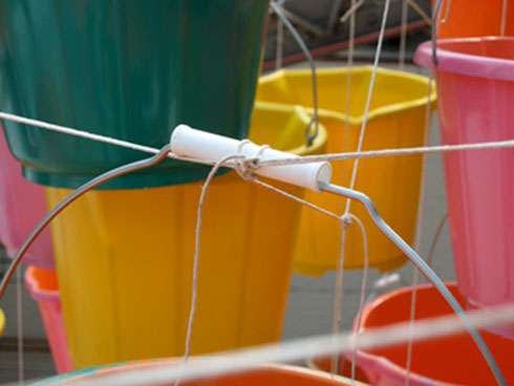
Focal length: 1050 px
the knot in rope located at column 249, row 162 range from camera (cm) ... 71.1
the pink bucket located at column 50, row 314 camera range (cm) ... 132.5
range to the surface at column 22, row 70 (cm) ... 87.3
